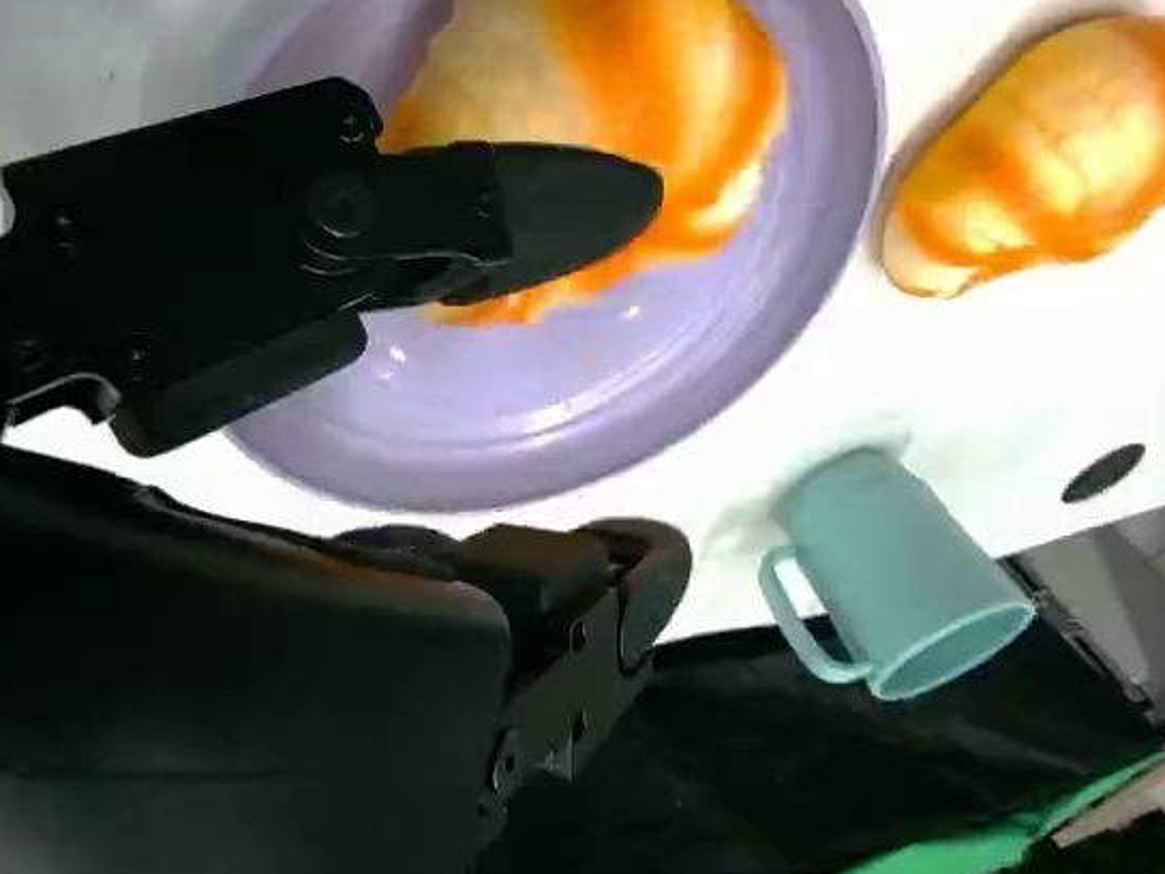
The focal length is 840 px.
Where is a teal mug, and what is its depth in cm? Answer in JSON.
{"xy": [915, 596], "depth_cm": 36.6}
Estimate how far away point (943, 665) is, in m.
0.414
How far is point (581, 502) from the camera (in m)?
0.355
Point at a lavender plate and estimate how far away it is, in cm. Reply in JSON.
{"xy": [452, 418], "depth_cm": 27.6}
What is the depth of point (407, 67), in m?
0.190
